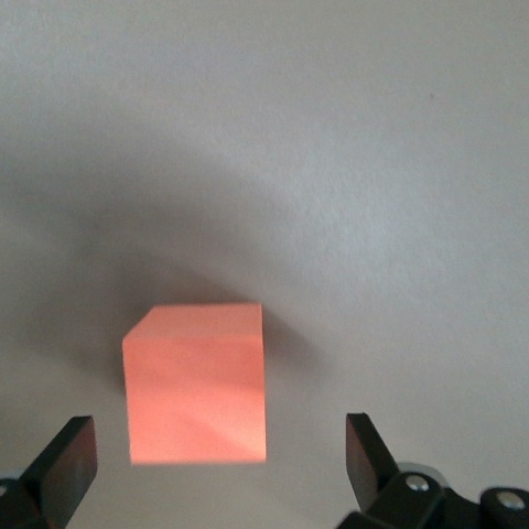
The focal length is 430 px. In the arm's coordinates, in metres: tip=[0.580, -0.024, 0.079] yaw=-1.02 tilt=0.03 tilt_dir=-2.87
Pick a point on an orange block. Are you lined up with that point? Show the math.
Orange block: at (194, 357)
Where the gripper would land: (224, 395)
Error right in the picture ≈ -0.013 m
Error up in the picture ≈ 0.017 m
Picture right, in the arm's axes = (cos(yaw), sin(yaw)) = (cos(-1.02), sin(-1.02)) = (0.523, -0.852)
Picture up, in the arm's axes = (-sin(yaw), cos(yaw)) = (0.852, 0.523)
Move = error right · picture right + error up · picture up = -0.013 · (0.523, -0.852) + 0.017 · (0.852, 0.523) = (0.008, 0.020) m
New position = tip + move = (0.580, -0.024) + (0.008, 0.020) = (0.588, -0.004) m
Length of the move = √(0.008² + 0.020²) = 0.022 m
Lined up (within 0.02 m)? 0.022 ≥ 0.02, so no
